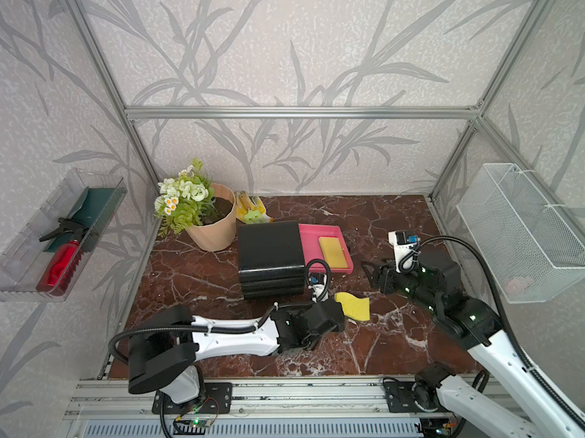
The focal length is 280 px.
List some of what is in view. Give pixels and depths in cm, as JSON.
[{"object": "dark green trowel", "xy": [91, 212], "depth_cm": 74.1}, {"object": "green white artificial flowers", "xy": [182, 200], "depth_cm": 81.3}, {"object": "white wire mesh basket", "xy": [538, 260], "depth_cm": 62.0}, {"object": "beige flower pot", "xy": [215, 235], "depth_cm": 94.3}]
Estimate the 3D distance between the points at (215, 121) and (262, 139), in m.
0.178
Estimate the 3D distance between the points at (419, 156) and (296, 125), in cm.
50.9
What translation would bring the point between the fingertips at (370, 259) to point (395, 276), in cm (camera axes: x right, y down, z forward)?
2.7, 2.4, -9.5
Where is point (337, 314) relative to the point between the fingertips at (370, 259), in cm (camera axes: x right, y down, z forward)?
-10.7, 9.7, -13.0
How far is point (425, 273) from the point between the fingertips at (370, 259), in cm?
19.7
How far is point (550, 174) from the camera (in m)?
0.736
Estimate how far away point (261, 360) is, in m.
0.816
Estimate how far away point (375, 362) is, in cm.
81.1
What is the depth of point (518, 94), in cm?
83.2
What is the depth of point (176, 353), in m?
0.421
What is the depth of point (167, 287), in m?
0.962
